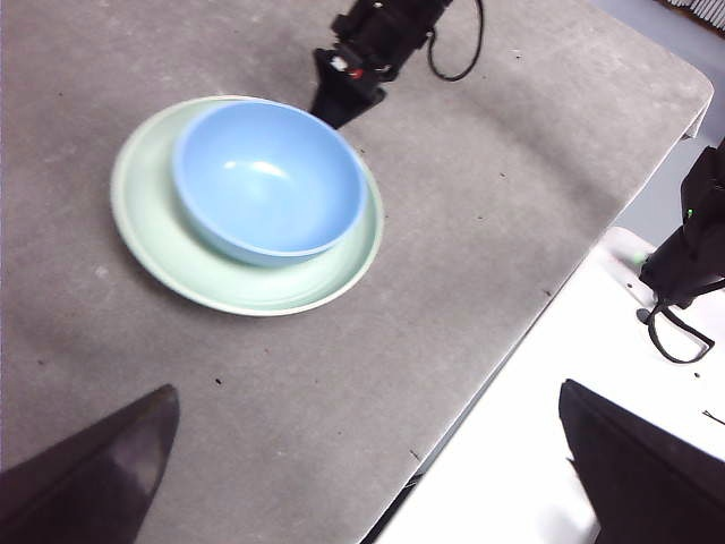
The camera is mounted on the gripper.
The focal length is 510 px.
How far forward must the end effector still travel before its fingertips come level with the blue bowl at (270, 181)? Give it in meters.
Looks like 0.359 meters.
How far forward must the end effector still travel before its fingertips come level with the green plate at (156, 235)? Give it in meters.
Looks like 0.281 meters.
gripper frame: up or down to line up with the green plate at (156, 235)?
In the gripper's own frame, the vertical direction toward the green plate at (156, 235) is down.
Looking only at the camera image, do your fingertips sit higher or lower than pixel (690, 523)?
In the camera image, the fingertips appear higher than pixel (690, 523).
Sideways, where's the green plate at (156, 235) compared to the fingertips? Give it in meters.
Roughly 0.168 meters to the left for the green plate at (156, 235).
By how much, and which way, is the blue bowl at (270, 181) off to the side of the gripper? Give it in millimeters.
For the blue bowl at (270, 181): 92 millimeters to the left.
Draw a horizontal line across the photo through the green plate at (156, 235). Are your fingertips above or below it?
In the photo, the fingertips are below the green plate at (156, 235).
